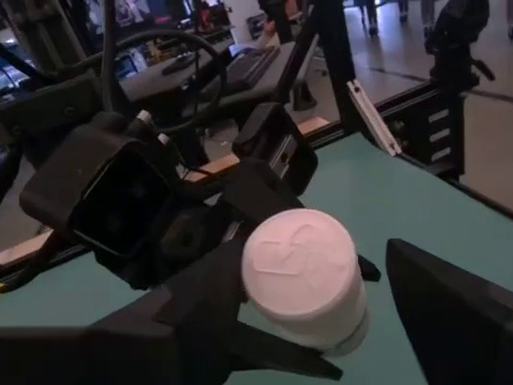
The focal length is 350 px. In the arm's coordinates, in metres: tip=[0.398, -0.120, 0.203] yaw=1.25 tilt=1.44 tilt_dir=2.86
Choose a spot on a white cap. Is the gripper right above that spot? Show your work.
White cap: pixel (298, 267)
Where the gripper would land: below the image
Error right in the image ≈ -0.004 m
Error up in the image ≈ -0.013 m (as if seen from straight overhead; perspective puts the point's pixel above the landing spot)
Image right, in the arm's axes = (cos(yaw), sin(yaw)) = (cos(1.25), sin(1.25)) = (0.315, 0.949)
Image up, in the arm's axes = (-sin(yaw), cos(yaw)) = (-0.949, 0.315)
Move = error right × image right + error up × image up = -0.004 × (0.315, 0.949) + (-0.013) × (-0.949, 0.315) = (0.011, -0.008) m
Target = tip + move = (0.398, -0.120) + (0.011, -0.008) = (0.409, -0.128) m
Length of the move = √(0.011² + (-0.008)²) = 0.014 m
Lined up (within 0.02 m)? 0.014 < 0.02, so yes
